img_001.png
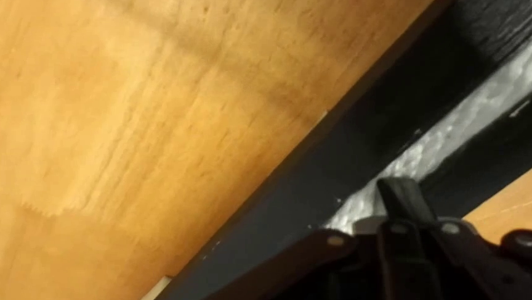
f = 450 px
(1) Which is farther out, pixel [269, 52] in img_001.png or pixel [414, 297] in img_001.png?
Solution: pixel [269, 52] in img_001.png
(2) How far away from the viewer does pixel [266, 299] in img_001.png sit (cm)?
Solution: 9.6
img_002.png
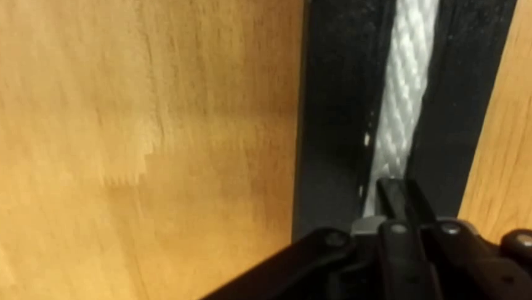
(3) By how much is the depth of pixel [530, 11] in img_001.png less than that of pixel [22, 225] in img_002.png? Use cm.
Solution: 11.6
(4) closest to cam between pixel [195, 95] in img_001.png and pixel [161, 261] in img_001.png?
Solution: pixel [195, 95] in img_001.png
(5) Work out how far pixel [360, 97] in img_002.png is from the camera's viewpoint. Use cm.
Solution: 14.7
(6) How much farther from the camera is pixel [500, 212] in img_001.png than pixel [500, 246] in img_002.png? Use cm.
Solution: 11.8
